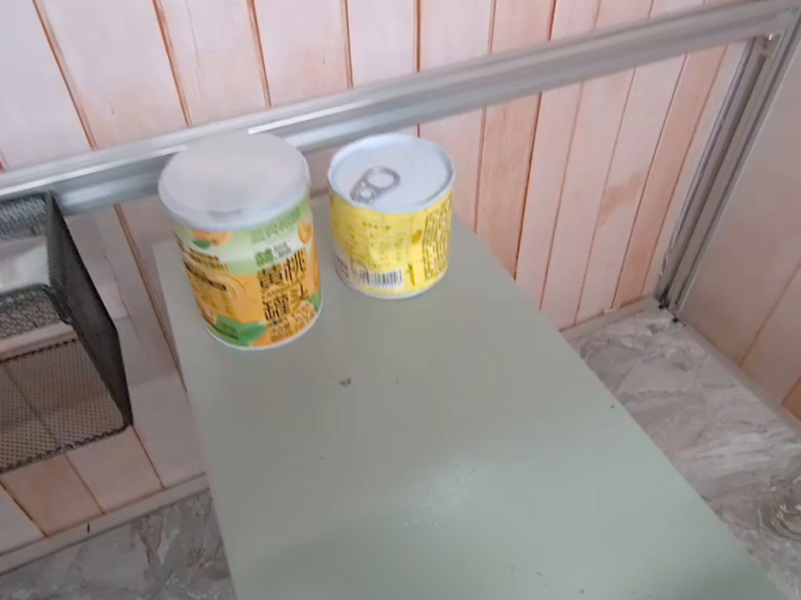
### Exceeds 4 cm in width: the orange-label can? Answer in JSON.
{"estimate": true}

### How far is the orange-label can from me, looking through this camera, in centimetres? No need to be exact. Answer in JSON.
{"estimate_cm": 30}

